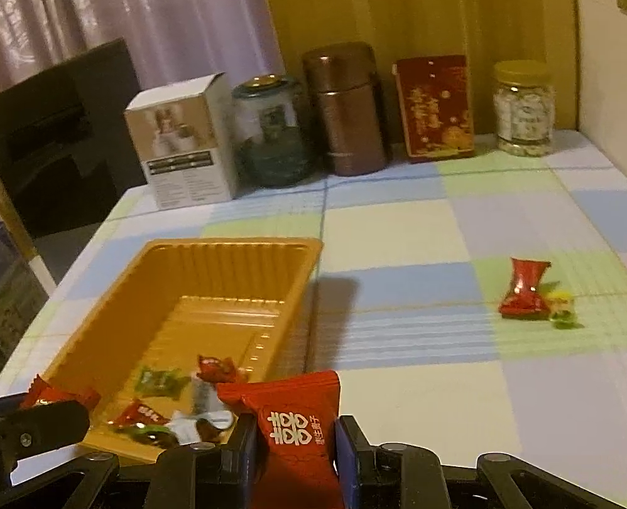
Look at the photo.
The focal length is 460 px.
deeper object, the red candy located at <524, 288> vs the orange plastic tray located at <172, 282>: the orange plastic tray
the small yellow-green candy located at <563, 310> depth: 38.8 centimeters
closest to lens, the point at <384, 77> or the red snack packet located at <298, 445>: the red snack packet located at <298, 445>
the orange plastic tray located at <172, 282>–the point at <592, 268> distance: 47.1 centimeters
